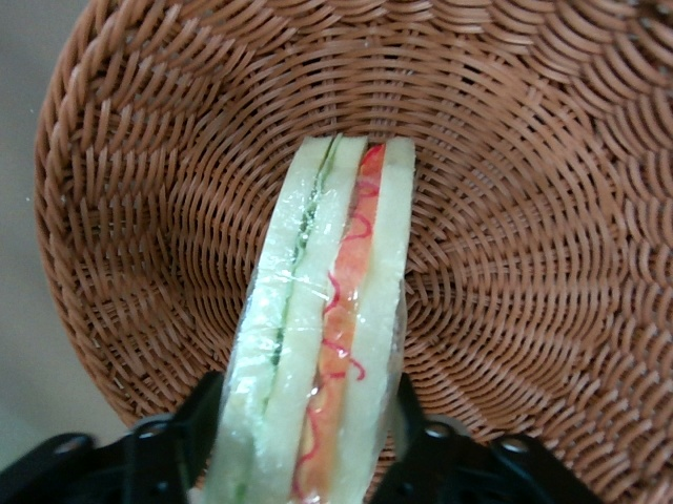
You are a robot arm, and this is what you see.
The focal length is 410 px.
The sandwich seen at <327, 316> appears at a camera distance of 13 centimeters.
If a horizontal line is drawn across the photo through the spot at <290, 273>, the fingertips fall below it.
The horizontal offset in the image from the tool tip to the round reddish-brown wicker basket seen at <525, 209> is 9 centimeters right.
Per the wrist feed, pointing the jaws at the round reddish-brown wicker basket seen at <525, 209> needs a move up.
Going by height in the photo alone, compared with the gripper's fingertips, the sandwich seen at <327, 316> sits higher.
